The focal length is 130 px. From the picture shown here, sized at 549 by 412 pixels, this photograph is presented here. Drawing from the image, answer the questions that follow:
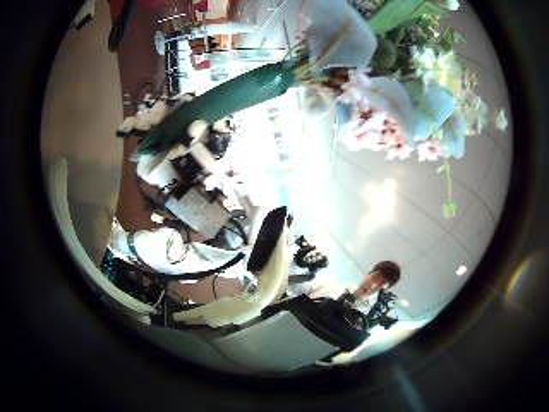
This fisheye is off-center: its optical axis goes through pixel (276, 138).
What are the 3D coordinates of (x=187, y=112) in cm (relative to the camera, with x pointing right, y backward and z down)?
(-8.8, -11.2, -2.7)

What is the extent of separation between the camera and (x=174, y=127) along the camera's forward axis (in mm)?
111

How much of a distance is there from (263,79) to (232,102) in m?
0.036

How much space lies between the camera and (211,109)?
0.115 metres

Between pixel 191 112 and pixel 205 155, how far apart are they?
47 mm

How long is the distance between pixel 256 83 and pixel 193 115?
7.0 centimetres

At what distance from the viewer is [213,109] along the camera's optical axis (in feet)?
0.379

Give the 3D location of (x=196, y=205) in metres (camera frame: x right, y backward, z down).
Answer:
(-0.091, -0.122, 0.074)

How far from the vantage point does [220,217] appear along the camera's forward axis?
14.0 centimetres

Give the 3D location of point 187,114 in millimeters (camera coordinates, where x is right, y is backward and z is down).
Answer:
(-88, -112, -25)

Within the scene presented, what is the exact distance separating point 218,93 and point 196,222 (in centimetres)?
14.0

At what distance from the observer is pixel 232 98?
11.5 cm

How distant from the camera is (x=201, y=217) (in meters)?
0.123

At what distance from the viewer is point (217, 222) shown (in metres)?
0.135

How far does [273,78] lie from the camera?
0.366 ft

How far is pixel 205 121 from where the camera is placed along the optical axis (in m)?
0.119
